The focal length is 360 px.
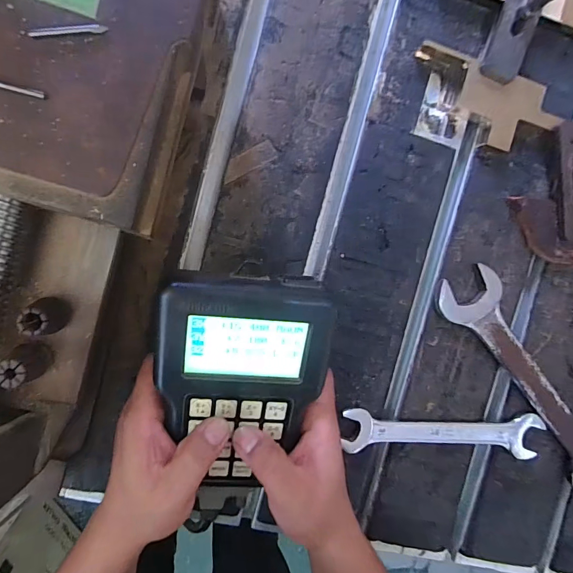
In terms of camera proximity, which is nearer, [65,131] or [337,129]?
[65,131]

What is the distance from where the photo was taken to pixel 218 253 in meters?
0.281

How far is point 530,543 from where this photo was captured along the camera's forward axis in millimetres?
383

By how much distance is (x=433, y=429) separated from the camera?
33.7 centimetres

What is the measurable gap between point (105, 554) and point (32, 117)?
24.8 cm

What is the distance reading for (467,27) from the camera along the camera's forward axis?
1.091ft

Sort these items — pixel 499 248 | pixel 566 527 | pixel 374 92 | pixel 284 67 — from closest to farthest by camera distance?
pixel 284 67 < pixel 374 92 < pixel 499 248 < pixel 566 527

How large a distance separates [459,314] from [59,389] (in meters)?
0.309

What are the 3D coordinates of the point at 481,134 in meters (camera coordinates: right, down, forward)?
(0.158, -0.127, 0.339)

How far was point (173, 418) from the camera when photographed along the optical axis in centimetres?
22.0

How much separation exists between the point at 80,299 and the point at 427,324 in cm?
27.9

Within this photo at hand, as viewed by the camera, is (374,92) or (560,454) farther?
(560,454)

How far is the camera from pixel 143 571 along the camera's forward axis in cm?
52.2

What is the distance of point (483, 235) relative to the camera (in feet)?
1.131

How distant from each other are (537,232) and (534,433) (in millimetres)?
183

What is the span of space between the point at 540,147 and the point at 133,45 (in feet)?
1.118

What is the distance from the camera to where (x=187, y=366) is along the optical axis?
0.211m

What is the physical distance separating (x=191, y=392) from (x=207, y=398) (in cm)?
1.1

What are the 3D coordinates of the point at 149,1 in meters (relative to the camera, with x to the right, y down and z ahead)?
(-0.064, -0.130, 0.162)

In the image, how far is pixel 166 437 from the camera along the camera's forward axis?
215 millimetres

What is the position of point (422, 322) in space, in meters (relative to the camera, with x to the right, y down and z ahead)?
(0.112, 0.033, 0.339)

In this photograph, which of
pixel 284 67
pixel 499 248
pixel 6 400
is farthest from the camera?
pixel 499 248
